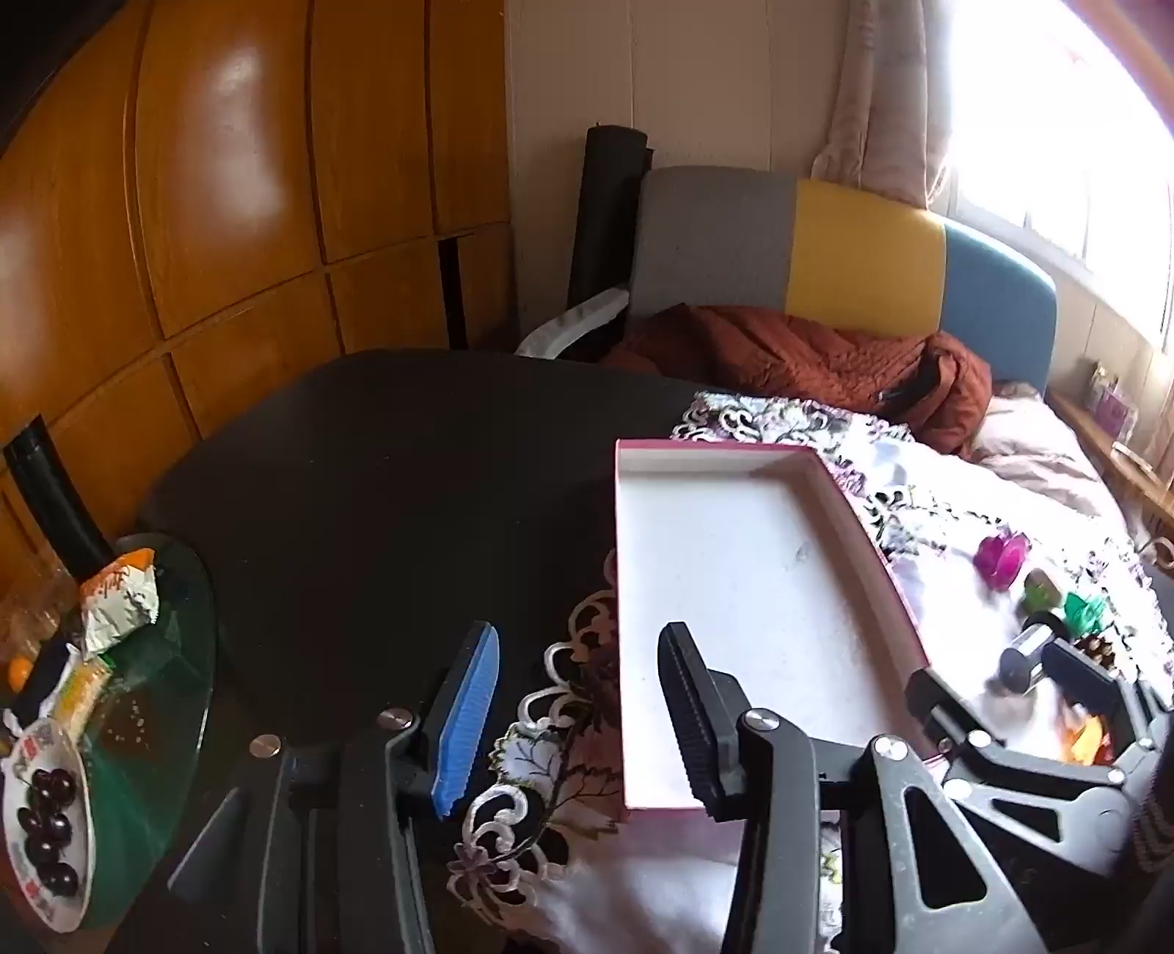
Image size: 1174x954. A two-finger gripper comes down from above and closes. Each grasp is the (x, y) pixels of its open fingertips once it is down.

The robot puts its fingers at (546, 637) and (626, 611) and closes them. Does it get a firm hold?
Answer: No

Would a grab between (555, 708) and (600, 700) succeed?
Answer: No

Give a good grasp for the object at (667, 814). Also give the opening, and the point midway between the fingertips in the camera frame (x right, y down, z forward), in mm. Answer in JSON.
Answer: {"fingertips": [[593, 704], [645, 692]], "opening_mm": 30, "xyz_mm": [23, 102, 234]}

